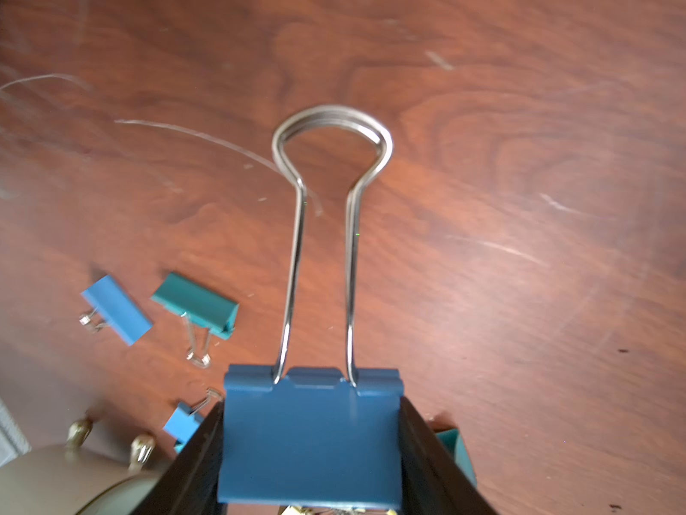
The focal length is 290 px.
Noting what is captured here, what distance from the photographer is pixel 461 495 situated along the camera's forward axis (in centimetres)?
6.5

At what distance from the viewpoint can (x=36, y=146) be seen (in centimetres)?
15.3

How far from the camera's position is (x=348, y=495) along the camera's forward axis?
78mm

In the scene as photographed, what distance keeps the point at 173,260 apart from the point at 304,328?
93 mm

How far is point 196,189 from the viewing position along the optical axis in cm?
14.5

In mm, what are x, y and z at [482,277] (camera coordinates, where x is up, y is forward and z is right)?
(-8, 137, 61)

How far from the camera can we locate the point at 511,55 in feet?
0.323

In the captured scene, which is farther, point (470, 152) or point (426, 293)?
point (426, 293)

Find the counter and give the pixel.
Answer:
(515,276)

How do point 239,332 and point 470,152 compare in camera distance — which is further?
point 239,332

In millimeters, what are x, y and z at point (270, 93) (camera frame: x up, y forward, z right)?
(63, 116, -30)

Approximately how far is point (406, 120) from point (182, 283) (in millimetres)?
157

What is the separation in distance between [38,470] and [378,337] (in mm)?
426

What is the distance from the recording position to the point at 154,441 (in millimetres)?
328

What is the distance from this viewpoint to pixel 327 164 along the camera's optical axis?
12.6 cm

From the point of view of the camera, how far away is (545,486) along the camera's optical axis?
198mm

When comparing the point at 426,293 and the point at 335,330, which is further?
the point at 335,330

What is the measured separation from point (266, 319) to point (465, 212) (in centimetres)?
12.7
